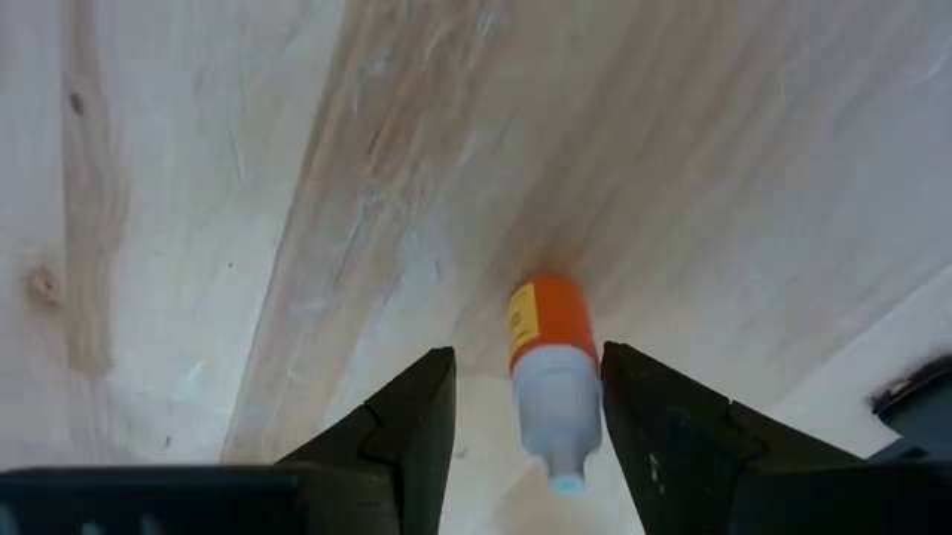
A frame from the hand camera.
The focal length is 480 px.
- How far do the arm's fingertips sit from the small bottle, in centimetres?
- 1.5cm
